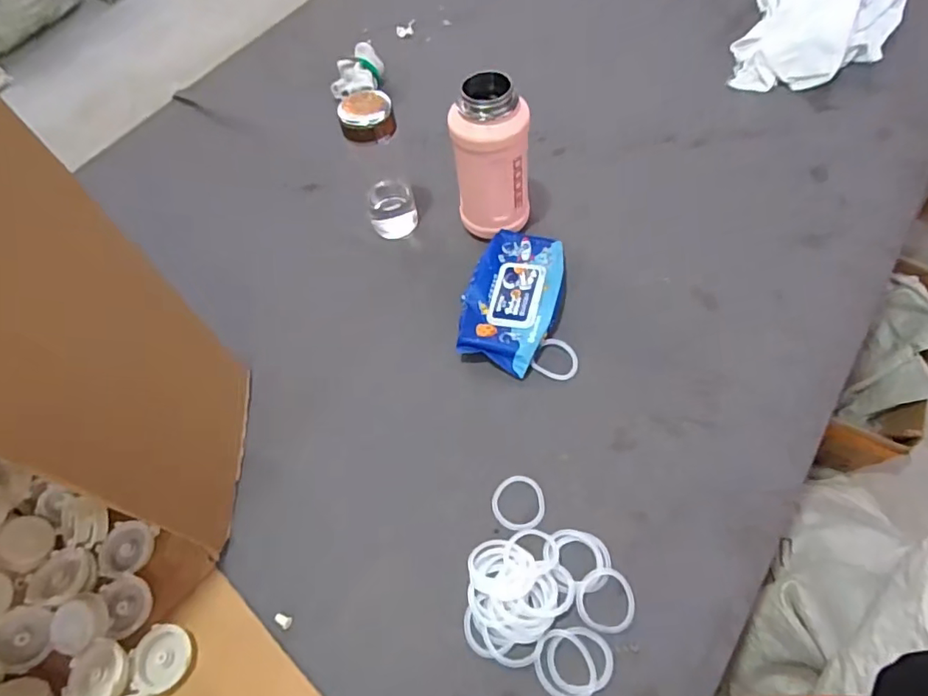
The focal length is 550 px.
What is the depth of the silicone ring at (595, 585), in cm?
53.7
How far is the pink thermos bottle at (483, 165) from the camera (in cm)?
72.2
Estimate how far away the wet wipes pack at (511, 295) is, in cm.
71.7
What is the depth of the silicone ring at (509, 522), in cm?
60.0
